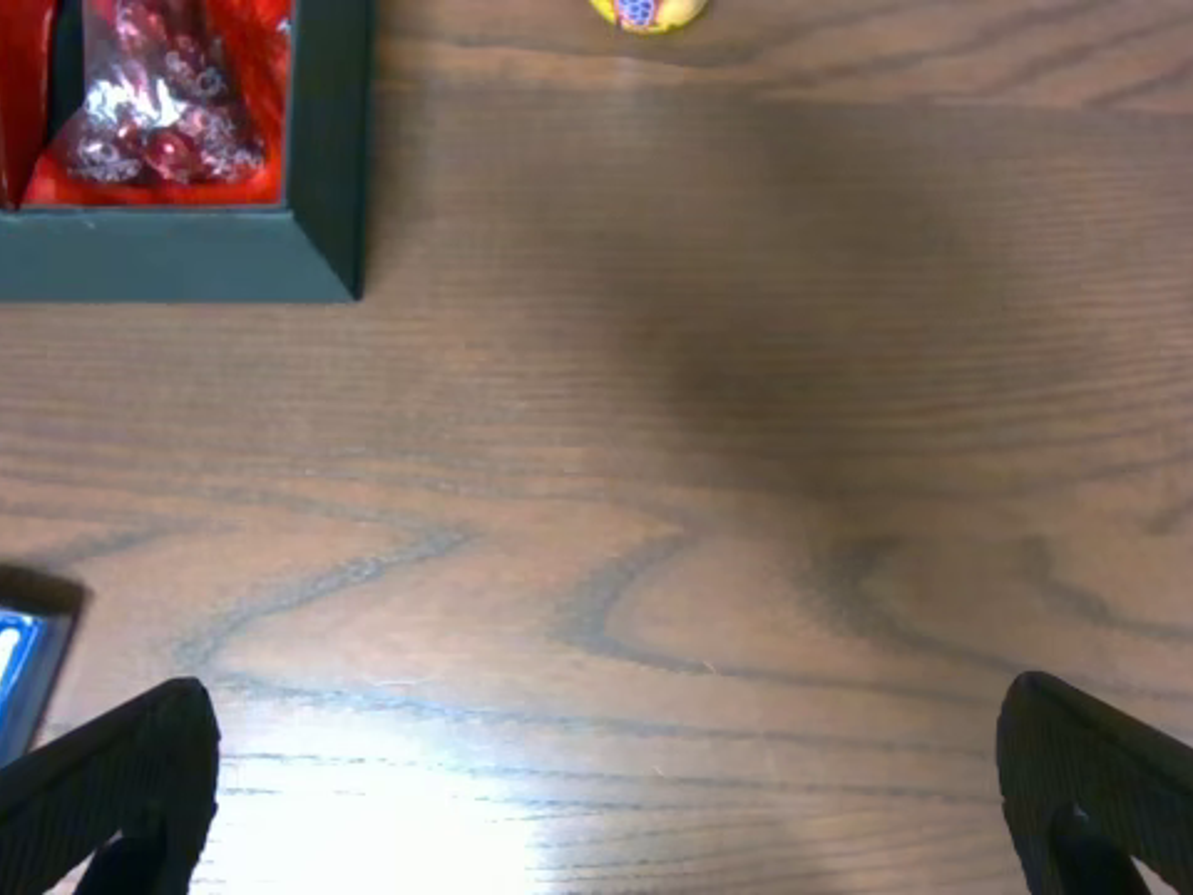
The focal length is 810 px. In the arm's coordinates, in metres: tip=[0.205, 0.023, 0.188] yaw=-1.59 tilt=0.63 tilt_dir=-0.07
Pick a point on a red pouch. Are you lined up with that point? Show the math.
Red pouch: pixel (170, 140)
Going straight down, the gripper lands at: (576, 653)
Error right in the picture ≈ -0.141 m
Error up in the picture ≈ 0.172 m
Picture right, in the arm's axes = (cos(yaw), sin(yaw)) = (cos(-1.59), sin(-1.59)) = (-0.019, -1.000)
Picture up, in the arm's axes = (-sin(yaw), cos(yaw)) = (1.000, -0.019)
Move = error right × picture right + error up × picture up = -0.141 × (-0.019, -1.000) + 0.172 × (1.000, -0.019) = (0.175, 0.138) m
New position = tip + move = (0.205, 0.023) + (0.175, 0.138) = (0.380, 0.161) m
Distance to move = √(0.175² + 0.138²) = 0.223 m
Lined up (within 0.02 m)? 0.223 ≥ 0.02, so no
